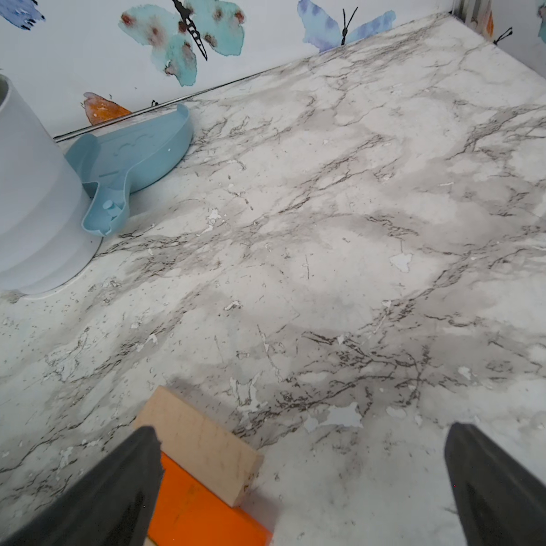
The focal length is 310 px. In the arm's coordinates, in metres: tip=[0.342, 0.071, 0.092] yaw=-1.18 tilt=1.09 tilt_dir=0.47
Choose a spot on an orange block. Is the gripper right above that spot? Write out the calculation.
Orange block: pixel (193, 520)
Going straight down, the gripper lands at: (323, 470)
Gap right in the picture ≈ -0.065 m
Gap up in the picture ≈ -0.021 m
Picture right, in the arm's axes = (cos(yaw), sin(yaw)) = (cos(-1.18), sin(-1.18)) = (0.381, -0.925)
Picture up, in the arm's axes = (-sin(yaw), cos(yaw)) = (0.925, 0.381)
Move = gap right * picture right + gap up * picture up = -0.065 * (0.381, -0.925) + (-0.021) * (0.925, 0.381) = (-0.044, 0.052) m
Target = tip + move = (0.342, 0.071) + (-0.044, 0.052) = (0.298, 0.123) m
Length of the move = sqrt((-0.044)^2 + 0.052^2) = 0.068 m
Lined up (within 0.02 m)? 0.068 >= 0.02, so no
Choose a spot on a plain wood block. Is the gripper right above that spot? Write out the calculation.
Plain wood block: pixel (211, 453)
Going straight down, the gripper lands at: (323, 470)
Gap right in the picture ≈ -0.059 m
Gap up in the picture ≈ 0.006 m
Picture right, in the arm's axes = (cos(yaw), sin(yaw)) = (cos(-1.18), sin(-1.18)) = (0.381, -0.925)
Picture up, in the arm's axes = (-sin(yaw), cos(yaw)) = (0.925, 0.381)
Move = gap right * picture right + gap up * picture up = -0.059 * (0.381, -0.925) + 0.006 * (0.925, 0.381) = (-0.017, 0.057) m
Target = tip + move = (0.342, 0.071) + (-0.017, 0.057) = (0.325, 0.128) m
Length of the move = sqrt((-0.017)^2 + 0.057^2) = 0.059 m
Lined up (within 0.02 m)? 0.059 >= 0.02, so no
